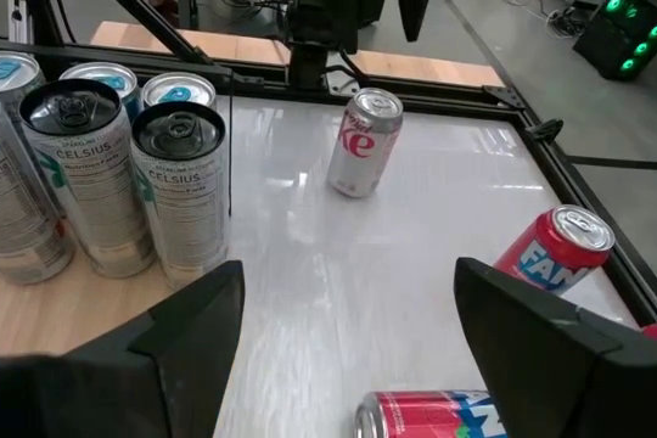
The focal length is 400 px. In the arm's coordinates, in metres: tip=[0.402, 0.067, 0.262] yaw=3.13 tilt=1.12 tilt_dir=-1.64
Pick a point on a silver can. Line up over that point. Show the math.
Silver can: pixel (370, 125)
Where the gripper would land: below the image
Gap right in the image ~ 0.070 m
Gap up in the image ~ 0.295 m
Image right, in the arm's axes = (cos(yaw), sin(yaw)) = (cos(3.13), sin(3.13)) = (-1.000, 0.012)
Image up, in the arm's axes = (-sin(yaw), cos(yaw)) = (-0.012, -1.000)
Move = gap right * image right + gap up * image up = 0.070 * (-1.000, 0.012) + 0.295 * (-0.012, -1.000) = (-0.074, -0.294) m
Target = tip + move = (0.402, 0.067) + (-0.074, -0.294) = (0.328, -0.227) m
Distance to move = sqrt((-0.074)**2 + (-0.294)**2) = 0.303 m
Lined up already (within 0.02 m)? 0.303 >= 0.02, so no
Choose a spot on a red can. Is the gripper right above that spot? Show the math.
Red can: pixel (560, 250)
Where the gripper would land: below the image
Gap right in the image ~ 0.229 m
Gap up in the image ~ 0.157 m
Image right, in the arm's axes = (cos(yaw), sin(yaw)) = (cos(3.13), sin(3.13)) = (-1.000, 0.012)
Image up, in the arm's axes = (-sin(yaw), cos(yaw)) = (-0.012, -1.000)
Move = gap right * image right + gap up * image up = 0.229 * (-1.000, 0.012) + 0.157 * (-0.012, -1.000) = (-0.231, -0.154) m
Target = tip + move = (0.402, 0.067) + (-0.231, -0.154) = (0.171, -0.087) m
Distance to move = sqrt((-0.231)**2 + (-0.154)**2) = 0.278 m
Lined up (within 0.02 m)? 0.278 >= 0.02, so no
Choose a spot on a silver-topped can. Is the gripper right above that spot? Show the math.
Silver-topped can: pixel (111, 73)
Where the gripper would land: below the image
Gap right in the image ~ -0.149 m
Gap up in the image ~ 0.212 m
Image right, in the arm's axes = (cos(yaw), sin(yaw)) = (cos(3.13), sin(3.13)) = (-1.000, 0.012)
Image up, in the arm's axes = (-sin(yaw), cos(yaw)) = (-0.012, -1.000)
Move = gap right * image right + gap up * image up = -0.149 * (-1.000, 0.012) + 0.212 * (-0.012, -1.000) = (0.146, -0.214) m
Target = tip + move = (0.402, 0.067) + (0.146, -0.214) = (0.548, -0.147) m
Distance to move = sqrt(0.146**2 + (-0.214)**2) = 0.259 m
Lined up (within 0.02 m)? 0.259 >= 0.02, so no
